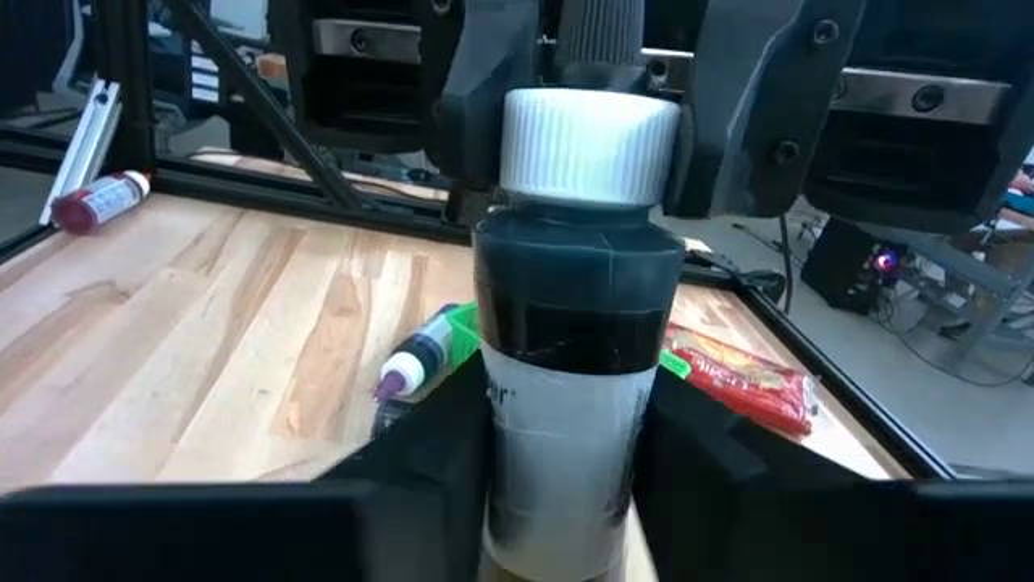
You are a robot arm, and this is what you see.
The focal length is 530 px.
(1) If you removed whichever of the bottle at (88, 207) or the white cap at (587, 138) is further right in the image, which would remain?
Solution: The bottle.
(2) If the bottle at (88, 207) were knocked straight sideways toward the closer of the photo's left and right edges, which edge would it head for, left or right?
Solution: Left.
